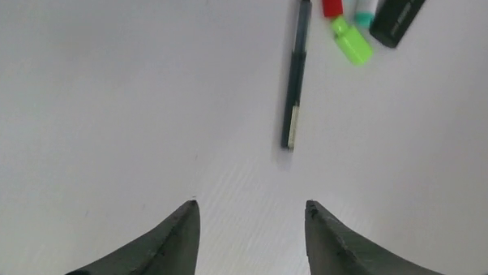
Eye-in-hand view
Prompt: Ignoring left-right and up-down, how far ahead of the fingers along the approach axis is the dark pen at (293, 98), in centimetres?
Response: About 10.3 cm.

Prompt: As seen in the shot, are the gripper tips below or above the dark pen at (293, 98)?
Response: Below.

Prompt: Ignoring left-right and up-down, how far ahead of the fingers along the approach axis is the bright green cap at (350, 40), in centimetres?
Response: About 13.2 cm.

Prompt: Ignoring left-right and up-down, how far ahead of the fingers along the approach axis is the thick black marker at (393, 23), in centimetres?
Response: About 14.6 cm.

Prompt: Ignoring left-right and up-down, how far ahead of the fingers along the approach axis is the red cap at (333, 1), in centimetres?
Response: About 14.6 cm.

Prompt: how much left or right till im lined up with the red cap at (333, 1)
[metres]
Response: 0.053 m right.

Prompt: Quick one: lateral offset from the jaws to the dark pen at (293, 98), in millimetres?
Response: 27 mm right.

